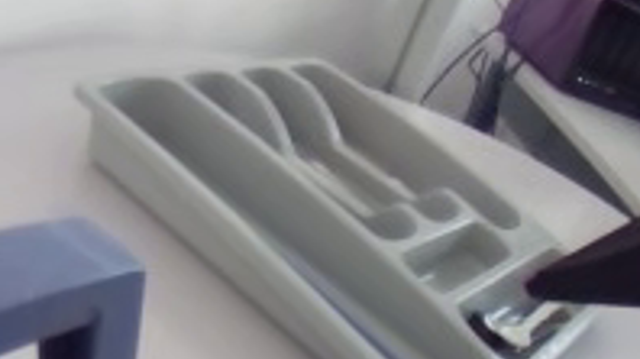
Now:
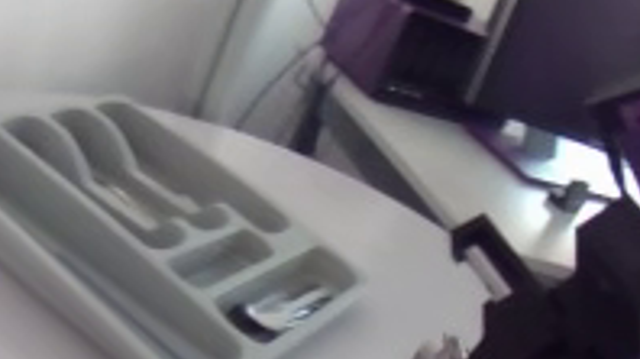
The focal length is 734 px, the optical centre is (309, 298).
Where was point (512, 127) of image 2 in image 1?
out of view
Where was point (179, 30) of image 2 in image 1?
[356, 4]
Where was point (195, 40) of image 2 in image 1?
[371, 16]
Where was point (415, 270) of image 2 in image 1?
hidden
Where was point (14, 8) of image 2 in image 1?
out of view
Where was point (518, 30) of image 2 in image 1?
out of view
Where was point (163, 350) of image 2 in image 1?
out of view
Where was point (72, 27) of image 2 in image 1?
out of view
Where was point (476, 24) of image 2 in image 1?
out of view
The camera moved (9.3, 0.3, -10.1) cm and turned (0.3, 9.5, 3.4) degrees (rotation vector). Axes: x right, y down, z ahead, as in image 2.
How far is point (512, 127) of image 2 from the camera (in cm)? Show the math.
Match in image 1: out of view, so can't triangulate
Depth: about 155.2 cm
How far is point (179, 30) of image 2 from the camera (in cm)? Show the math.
Match in image 1: (356, 4)
Lens distortion: too large to triangulate
Depth: about 124.2 cm
